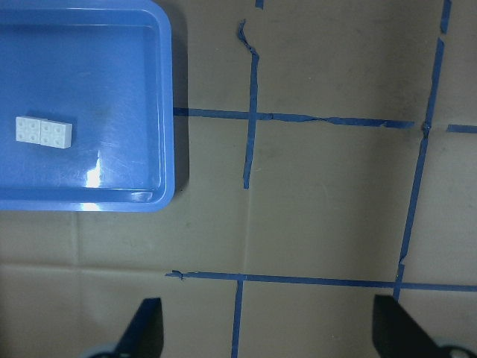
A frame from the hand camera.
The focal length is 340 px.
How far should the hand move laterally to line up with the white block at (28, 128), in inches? 11 inches left.
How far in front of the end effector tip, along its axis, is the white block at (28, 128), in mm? 302 millimetres.
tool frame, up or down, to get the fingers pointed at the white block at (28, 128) Up.
